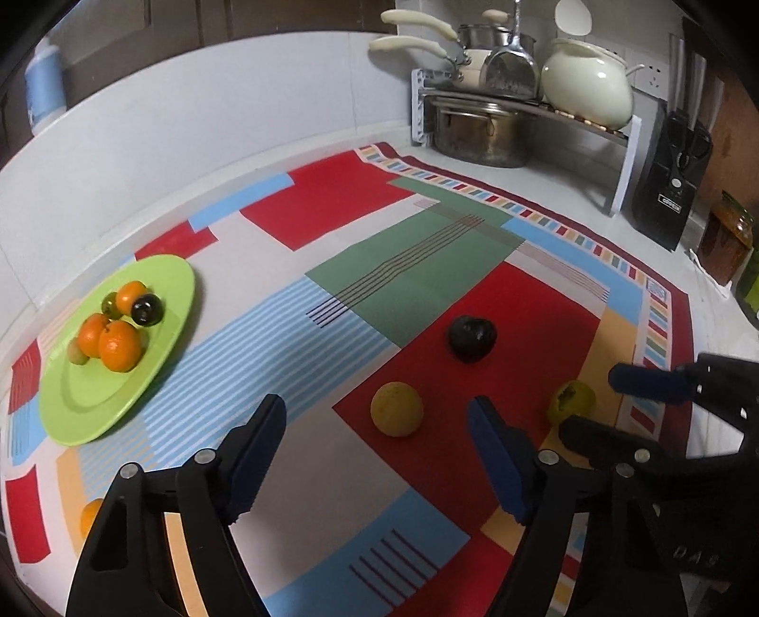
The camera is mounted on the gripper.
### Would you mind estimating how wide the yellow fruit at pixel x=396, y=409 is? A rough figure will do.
To fit around the yellow fruit at pixel x=396, y=409, the fingers should spread 1 in.

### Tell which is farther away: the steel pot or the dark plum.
Of the steel pot and the dark plum, the one farther from the camera is the steel pot.

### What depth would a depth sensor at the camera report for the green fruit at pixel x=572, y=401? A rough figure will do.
The distance from the camera to the green fruit at pixel x=572, y=401 is 5 in.

